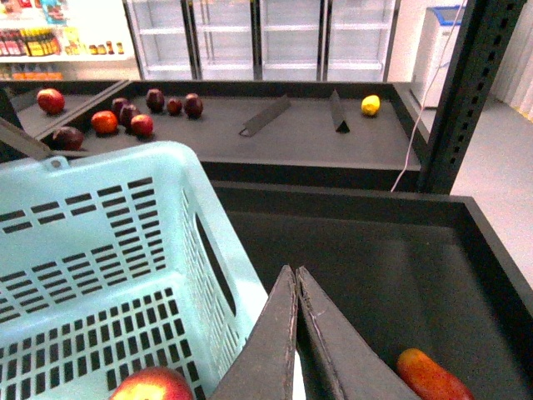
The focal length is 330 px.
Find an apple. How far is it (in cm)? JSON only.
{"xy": [193, 107], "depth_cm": 137.0}
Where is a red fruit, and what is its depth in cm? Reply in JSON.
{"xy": [51, 100], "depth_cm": 141.1}
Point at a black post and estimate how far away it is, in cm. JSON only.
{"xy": [489, 20], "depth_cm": 54.6}
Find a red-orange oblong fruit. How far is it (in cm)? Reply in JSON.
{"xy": [430, 381], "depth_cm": 43.7}
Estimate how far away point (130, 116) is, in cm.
126.9
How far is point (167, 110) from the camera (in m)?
1.486
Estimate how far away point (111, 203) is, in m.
0.353
